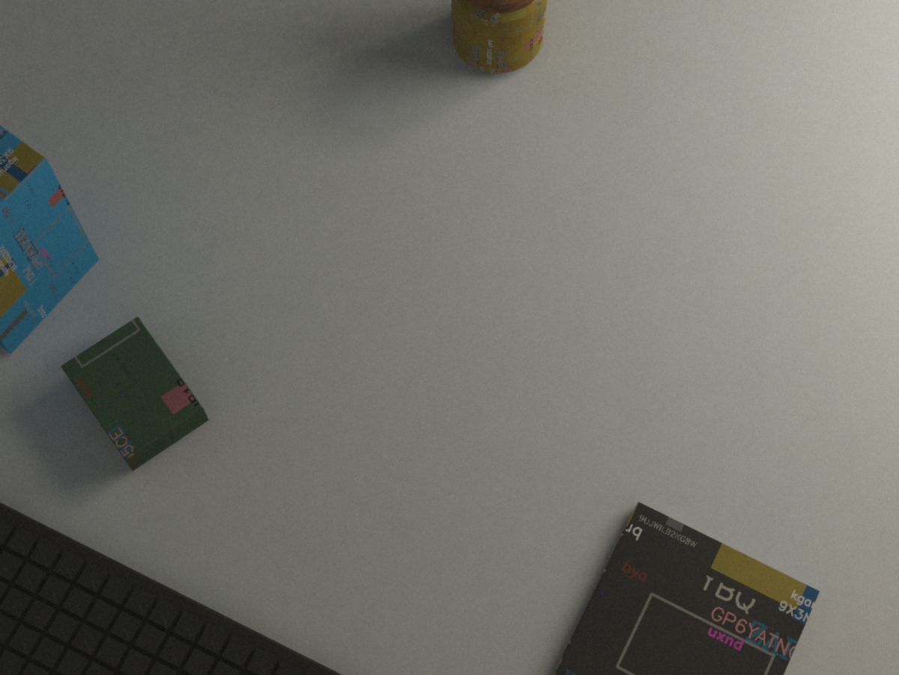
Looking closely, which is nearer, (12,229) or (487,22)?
(12,229)

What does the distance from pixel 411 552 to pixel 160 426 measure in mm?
198

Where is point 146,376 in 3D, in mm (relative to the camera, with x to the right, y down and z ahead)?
(-217, 28, 1054)

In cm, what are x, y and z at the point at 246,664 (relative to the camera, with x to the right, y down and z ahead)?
(-13.7, 22.0, 99.2)

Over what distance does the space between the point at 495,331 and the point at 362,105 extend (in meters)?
0.220

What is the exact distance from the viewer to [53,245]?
3.442 ft

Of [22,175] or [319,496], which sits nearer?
[22,175]

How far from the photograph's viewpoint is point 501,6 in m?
1.095

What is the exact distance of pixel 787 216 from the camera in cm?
113.3

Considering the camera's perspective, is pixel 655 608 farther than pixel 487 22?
No

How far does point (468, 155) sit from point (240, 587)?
37.7 cm

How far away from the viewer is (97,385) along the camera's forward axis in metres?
1.052

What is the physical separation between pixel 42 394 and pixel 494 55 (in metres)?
0.430

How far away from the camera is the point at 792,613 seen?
1006mm

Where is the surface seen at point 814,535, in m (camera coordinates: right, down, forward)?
(0.257, 0.139, 1.039)

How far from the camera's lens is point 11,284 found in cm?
103.2

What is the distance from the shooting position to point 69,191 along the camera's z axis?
1.142 meters

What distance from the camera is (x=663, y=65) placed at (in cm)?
118.4

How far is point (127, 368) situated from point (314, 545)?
0.606ft

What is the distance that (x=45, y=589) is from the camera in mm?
1008

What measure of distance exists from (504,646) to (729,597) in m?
0.158
